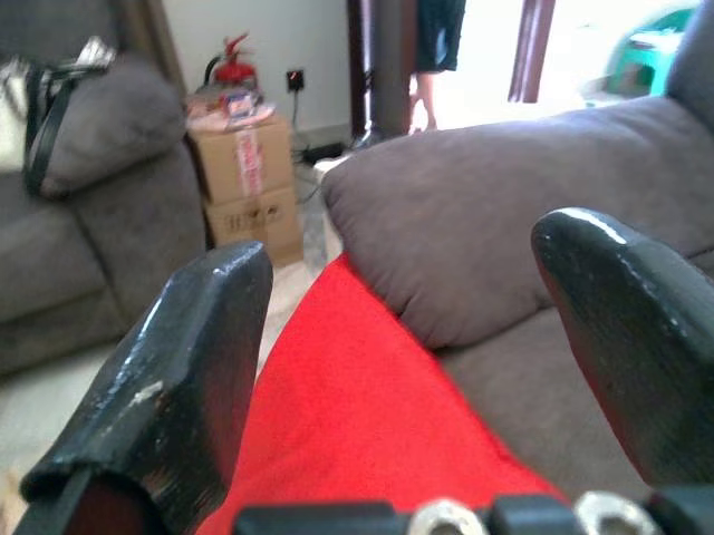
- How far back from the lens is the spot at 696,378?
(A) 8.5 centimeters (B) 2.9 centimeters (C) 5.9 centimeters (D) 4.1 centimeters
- (C)
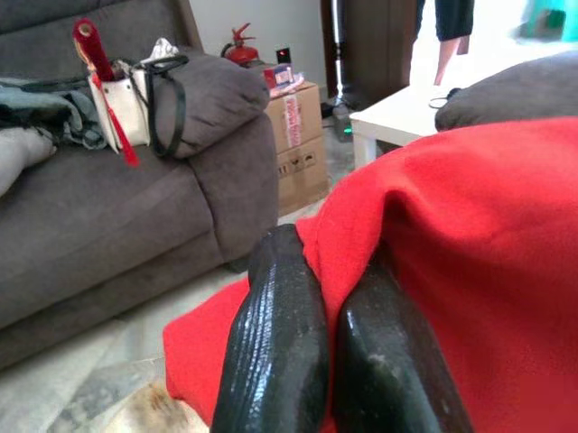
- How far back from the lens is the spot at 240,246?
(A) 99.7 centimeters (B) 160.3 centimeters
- (A)
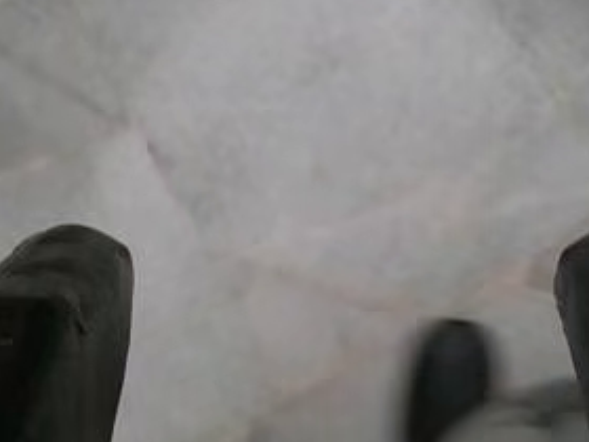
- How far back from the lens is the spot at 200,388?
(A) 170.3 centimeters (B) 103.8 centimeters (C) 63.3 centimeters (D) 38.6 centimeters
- (C)
